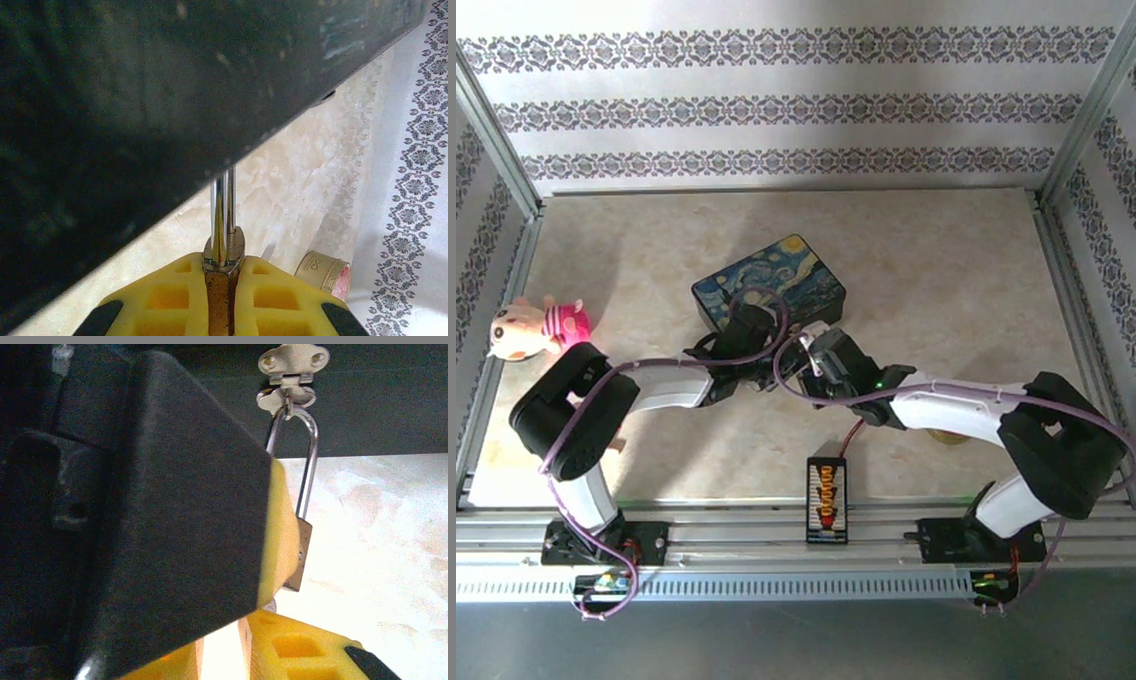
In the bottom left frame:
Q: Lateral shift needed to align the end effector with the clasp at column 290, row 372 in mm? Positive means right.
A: 23
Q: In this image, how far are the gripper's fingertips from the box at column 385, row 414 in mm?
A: 113
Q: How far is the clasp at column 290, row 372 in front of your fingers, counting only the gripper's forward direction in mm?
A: 42
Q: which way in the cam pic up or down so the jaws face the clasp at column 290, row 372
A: up
